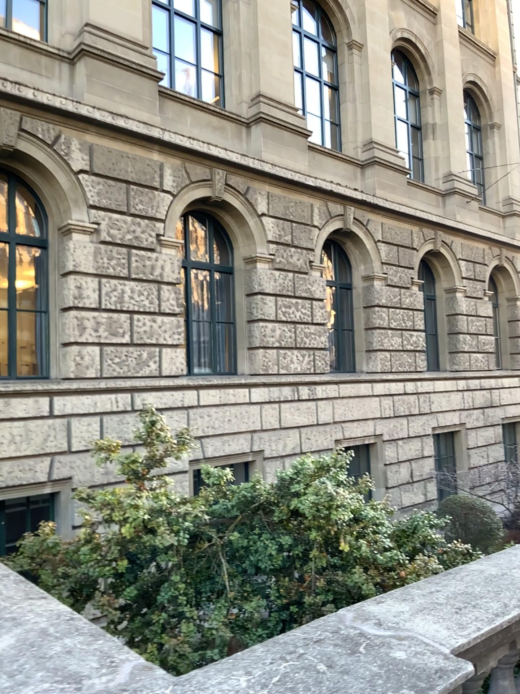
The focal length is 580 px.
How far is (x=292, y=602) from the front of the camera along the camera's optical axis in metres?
2.82

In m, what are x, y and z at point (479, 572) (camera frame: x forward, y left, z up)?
(1.88, -0.72, -0.76)

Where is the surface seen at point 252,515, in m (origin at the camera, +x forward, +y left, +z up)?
(3.08, 0.04, -0.93)

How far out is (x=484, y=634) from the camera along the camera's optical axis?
57.8 inches

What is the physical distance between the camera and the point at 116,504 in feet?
8.50

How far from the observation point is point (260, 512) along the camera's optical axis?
311 cm

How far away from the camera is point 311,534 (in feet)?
9.13

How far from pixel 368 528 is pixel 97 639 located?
1.77m

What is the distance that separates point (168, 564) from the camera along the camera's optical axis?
2.68m

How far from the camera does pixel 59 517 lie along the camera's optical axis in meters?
3.42

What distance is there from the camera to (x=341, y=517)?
2785 mm

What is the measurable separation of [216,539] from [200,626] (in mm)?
417

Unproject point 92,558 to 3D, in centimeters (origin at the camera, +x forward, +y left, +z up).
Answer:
(276, 80, -104)

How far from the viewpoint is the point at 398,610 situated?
5.09 feet
